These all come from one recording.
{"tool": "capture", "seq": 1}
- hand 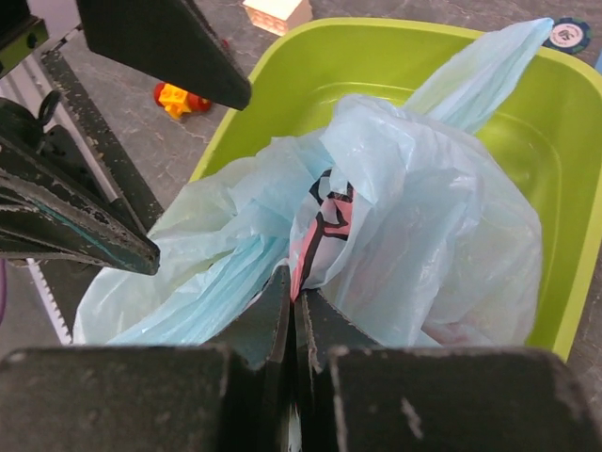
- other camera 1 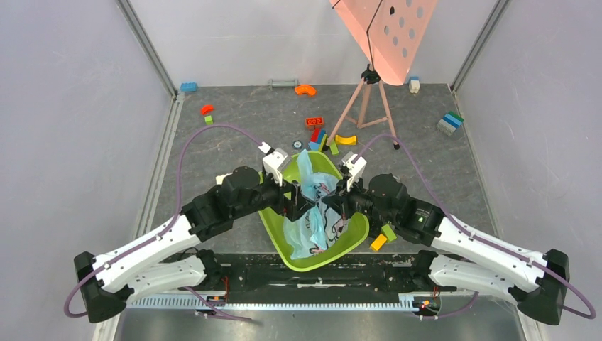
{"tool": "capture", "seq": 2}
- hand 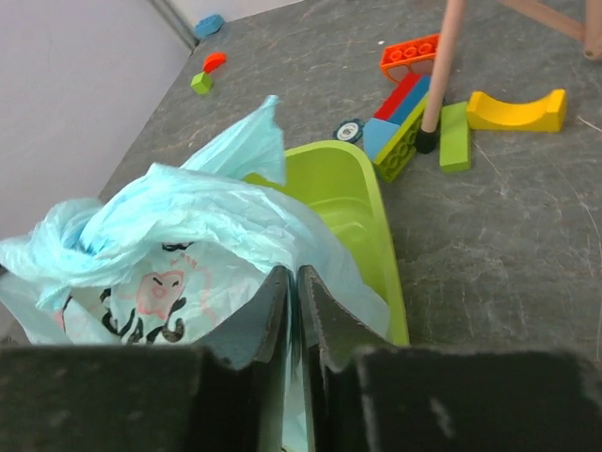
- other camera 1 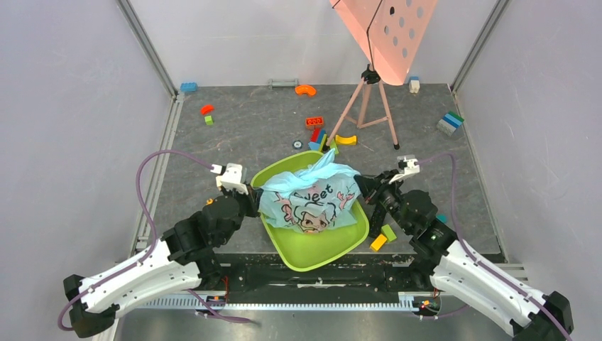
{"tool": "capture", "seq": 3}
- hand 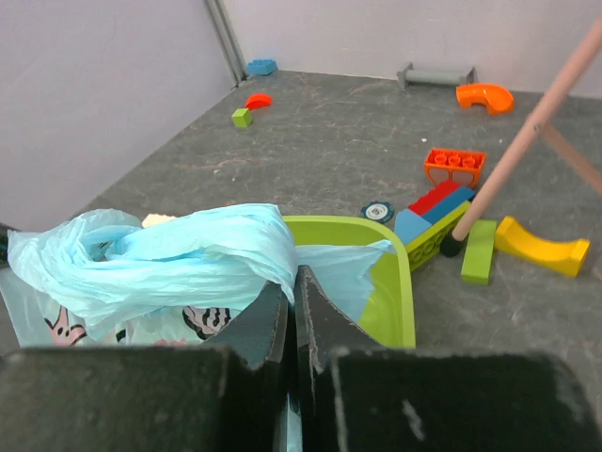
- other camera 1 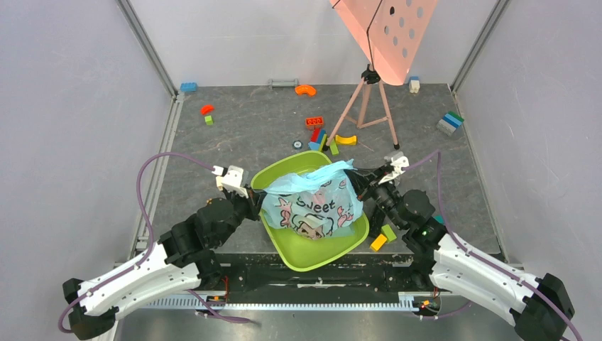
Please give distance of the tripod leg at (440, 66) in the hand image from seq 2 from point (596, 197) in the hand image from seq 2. 15.5 cm
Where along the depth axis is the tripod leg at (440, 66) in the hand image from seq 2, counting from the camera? 33.1 cm
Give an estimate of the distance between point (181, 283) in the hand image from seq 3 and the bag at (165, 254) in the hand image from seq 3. 1.3 cm
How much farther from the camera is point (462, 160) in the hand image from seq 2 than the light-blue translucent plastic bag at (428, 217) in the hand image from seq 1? 21.7 cm
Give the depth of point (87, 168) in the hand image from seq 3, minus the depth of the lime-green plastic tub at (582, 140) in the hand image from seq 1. 47.0 cm
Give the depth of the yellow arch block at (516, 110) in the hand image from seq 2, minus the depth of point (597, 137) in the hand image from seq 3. -12.7 cm
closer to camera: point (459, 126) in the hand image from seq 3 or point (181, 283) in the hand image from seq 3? point (181, 283) in the hand image from seq 3
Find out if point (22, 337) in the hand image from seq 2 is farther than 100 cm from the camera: no
